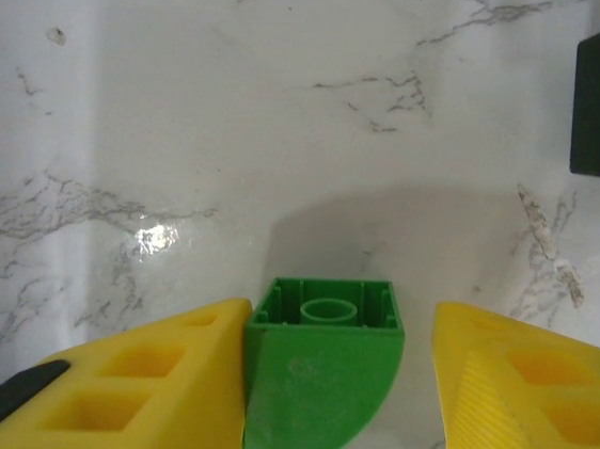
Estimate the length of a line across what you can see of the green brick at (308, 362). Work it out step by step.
True size ≈ 3.0 cm
Edge pixels: (244, 362), (399, 364)
Apparent size = sqrt((399 - 244)^2 + (364 - 362)^2) = 155 px
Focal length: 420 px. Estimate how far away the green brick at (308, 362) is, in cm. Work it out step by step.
Depth = focal length * true size / apparent size = 420 * 3.0 / 155 = 8.1 cm
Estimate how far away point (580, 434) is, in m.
0.060
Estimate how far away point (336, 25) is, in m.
0.104
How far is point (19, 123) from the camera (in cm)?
11.0
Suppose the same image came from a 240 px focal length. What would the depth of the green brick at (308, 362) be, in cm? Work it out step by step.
Depth = focal length * true size / apparent size = 240 * 3.0 / 155 = 4.6 cm
